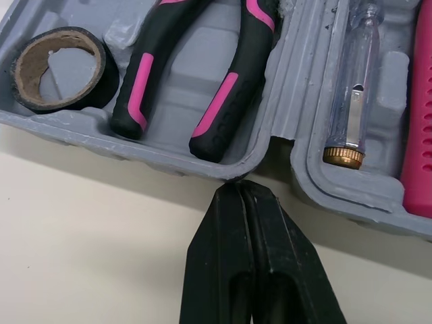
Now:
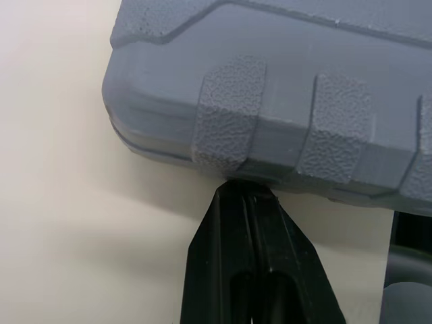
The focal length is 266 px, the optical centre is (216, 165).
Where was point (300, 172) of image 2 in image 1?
moved
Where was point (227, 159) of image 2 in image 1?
moved
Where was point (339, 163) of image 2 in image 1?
moved
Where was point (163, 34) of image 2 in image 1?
out of view
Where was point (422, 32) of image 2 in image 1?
out of view
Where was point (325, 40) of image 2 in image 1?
out of view
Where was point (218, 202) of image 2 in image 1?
on the gripper
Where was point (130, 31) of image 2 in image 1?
out of view
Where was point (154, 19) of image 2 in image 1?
out of view
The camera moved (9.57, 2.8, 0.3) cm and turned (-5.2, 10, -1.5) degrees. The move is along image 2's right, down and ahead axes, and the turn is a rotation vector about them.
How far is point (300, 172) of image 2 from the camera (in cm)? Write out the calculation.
Same point in image 1: it moved, so can't triangulate
Depth by eye ≈ 6.3 cm
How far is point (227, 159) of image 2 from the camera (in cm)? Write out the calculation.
Same point in image 1: it moved, so can't triangulate
Depth by eye ≈ 6.3 cm
